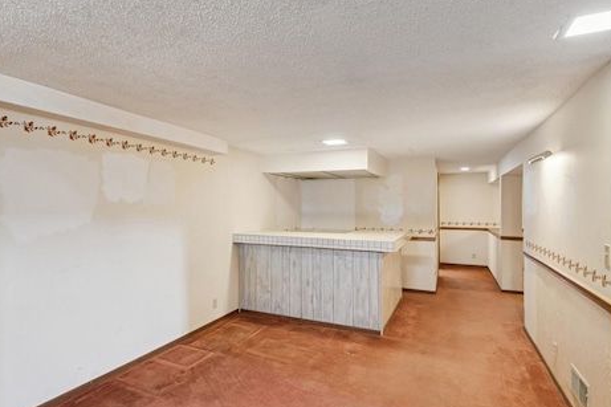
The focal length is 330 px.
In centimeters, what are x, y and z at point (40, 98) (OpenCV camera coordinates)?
(-170, -67, 198)

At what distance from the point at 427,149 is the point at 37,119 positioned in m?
4.21

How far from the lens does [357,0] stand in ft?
4.08

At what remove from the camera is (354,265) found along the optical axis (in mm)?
3764

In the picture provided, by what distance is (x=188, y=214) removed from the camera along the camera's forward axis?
137 inches

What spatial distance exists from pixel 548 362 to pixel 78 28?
3980mm

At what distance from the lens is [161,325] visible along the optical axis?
10.1ft

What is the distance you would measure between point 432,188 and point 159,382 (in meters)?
4.58

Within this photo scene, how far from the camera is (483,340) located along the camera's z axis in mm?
3567

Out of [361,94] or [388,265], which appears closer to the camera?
[361,94]

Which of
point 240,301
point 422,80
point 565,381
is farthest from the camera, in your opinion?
point 240,301

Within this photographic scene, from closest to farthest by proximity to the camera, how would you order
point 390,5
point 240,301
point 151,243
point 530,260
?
1. point 390,5
2. point 151,243
3. point 530,260
4. point 240,301

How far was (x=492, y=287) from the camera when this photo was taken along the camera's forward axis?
231 inches

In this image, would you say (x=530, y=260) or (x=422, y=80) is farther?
(x=530, y=260)

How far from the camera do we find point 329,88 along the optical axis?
7.15ft

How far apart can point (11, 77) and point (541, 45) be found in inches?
113

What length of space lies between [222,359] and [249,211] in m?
2.11

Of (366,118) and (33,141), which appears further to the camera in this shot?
(366,118)

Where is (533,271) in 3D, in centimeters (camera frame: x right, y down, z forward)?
(228, 69, 349)

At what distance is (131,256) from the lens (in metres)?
2.79

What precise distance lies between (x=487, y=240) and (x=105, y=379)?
7.65 metres

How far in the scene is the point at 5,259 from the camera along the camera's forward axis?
76.4 inches

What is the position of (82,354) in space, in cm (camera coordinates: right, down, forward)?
(-172, 117, 237)
